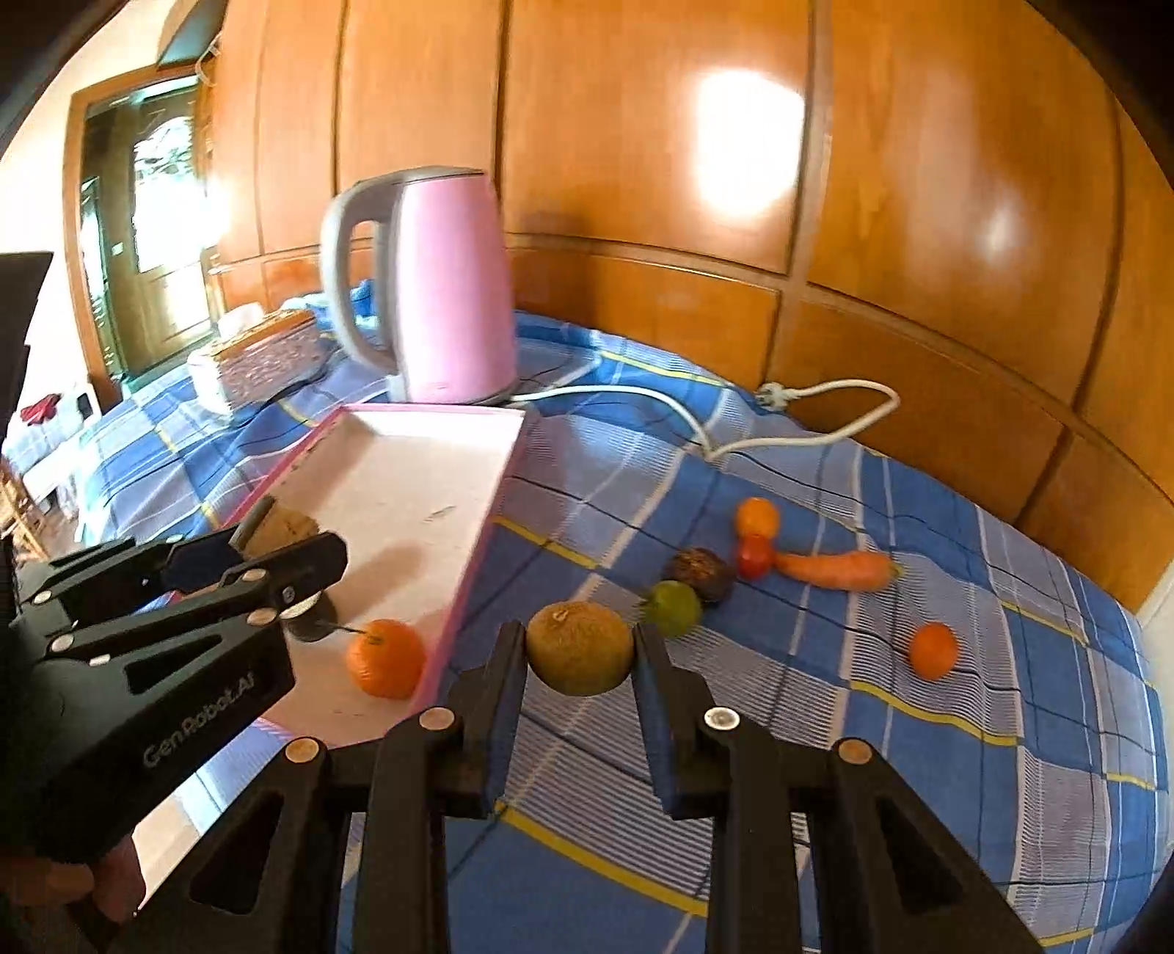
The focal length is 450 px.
Using screen coordinates where y increases downward, is the dy needed to move a cursor from the red tomato at (756, 555) to the pink kettle positive or negative?
=> Negative.
Would a line sliding down from the top of the photo reach the pink kettle before the red tomato at (756, 555)?
=> Yes.
Looking at the front of a transparency of this image, is the brownish-green round fruit at (580, 650) on the right or left of the carrot?
=> Left.
Looking from the camera, where would a wedge on the pink kettle stop it from drifting sideways into the carrot, left or right?
=> Right.
Seen from the camera, does reaching the red tomato at (756, 555) from its left put the hand between the pink kettle and the red tomato at (756, 555)?
=> Yes.
